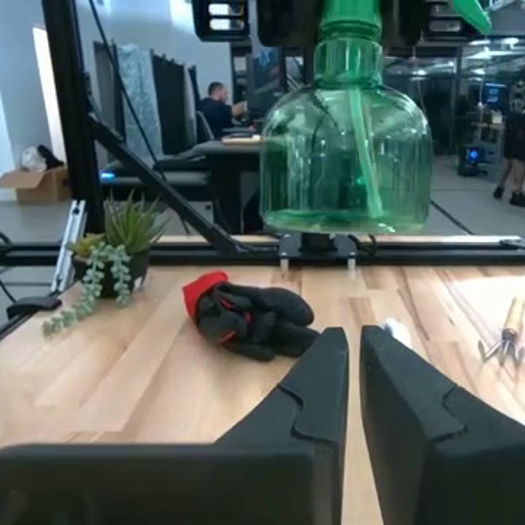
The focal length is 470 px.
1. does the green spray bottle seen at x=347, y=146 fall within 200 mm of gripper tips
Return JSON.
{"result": true}
